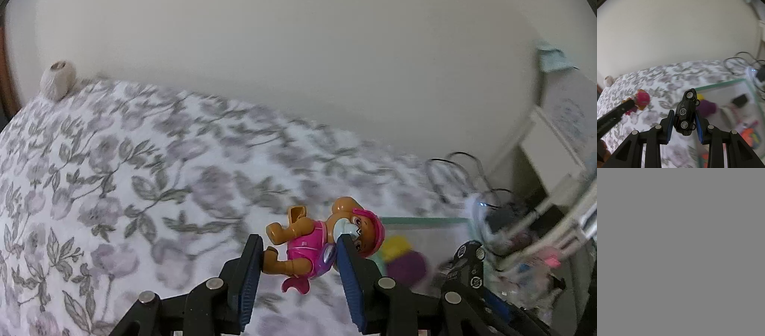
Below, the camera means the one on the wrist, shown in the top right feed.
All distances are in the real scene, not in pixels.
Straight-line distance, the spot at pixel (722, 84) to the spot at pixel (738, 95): 72 millimetres.
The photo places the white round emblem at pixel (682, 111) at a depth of 103 millimetres.
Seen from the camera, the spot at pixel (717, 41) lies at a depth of 341 millimetres.
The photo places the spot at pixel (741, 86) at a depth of 241 millimetres.
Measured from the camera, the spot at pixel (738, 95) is 224 millimetres away.
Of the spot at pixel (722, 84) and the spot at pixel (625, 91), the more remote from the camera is the spot at pixel (625, 91).
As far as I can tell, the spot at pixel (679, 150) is 162 millimetres from the camera.
